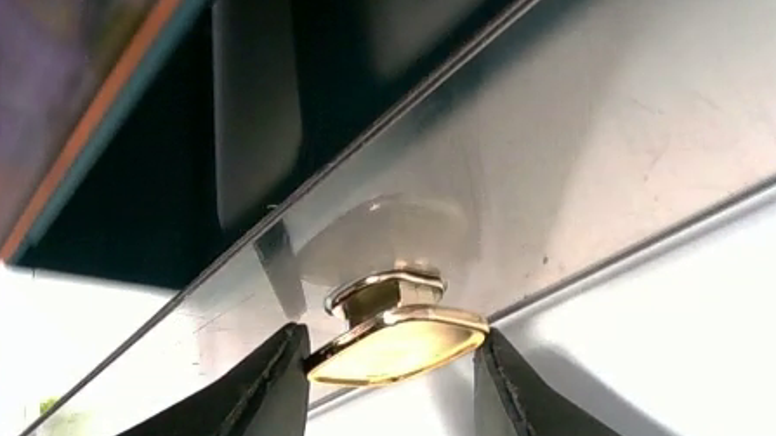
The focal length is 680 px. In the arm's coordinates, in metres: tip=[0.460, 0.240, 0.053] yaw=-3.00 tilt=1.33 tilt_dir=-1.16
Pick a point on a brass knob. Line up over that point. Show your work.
Brass knob: at (405, 336)
Going straight down, the gripper lands at: (497, 364)
Gap right in the picture ≈ 0.016 m, after correcting for the viewing angle (in raw pixels, the point is left of the landing spot)
Gap up in the picture ≈ -0.002 m
Picture right, in the arm's axes = (cos(yaw), sin(yaw)) = (cos(-3.00), sin(-3.00)) = (-0.990, -0.141)
Picture up, in the arm's axes = (-sin(yaw), cos(yaw)) = (0.141, -0.990)
Move = gap right × picture right + gap up × picture up = 0.016 × (-0.990, -0.141) + (-0.002) × (0.141, -0.990) = (-0.016, 0.000) m
Target = tip + move = (0.460, 0.240) + (-0.016, 0.000) = (0.444, 0.240) m
Length of the move = √((-0.016)² + 0.000²) = 0.016 m
Lined up before moving (within 0.02 m)? 0.016 < 0.02, so yes
